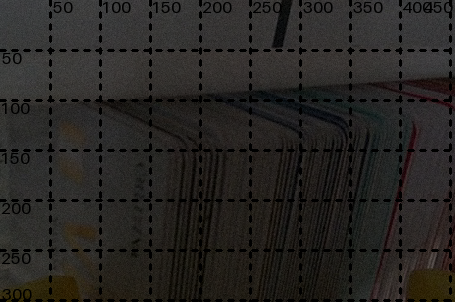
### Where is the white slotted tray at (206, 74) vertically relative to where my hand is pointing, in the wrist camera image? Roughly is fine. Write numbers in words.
up: four centimetres

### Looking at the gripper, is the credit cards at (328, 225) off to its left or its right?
right

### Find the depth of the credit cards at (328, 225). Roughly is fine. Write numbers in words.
nine centimetres

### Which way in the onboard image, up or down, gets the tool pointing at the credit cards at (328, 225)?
up

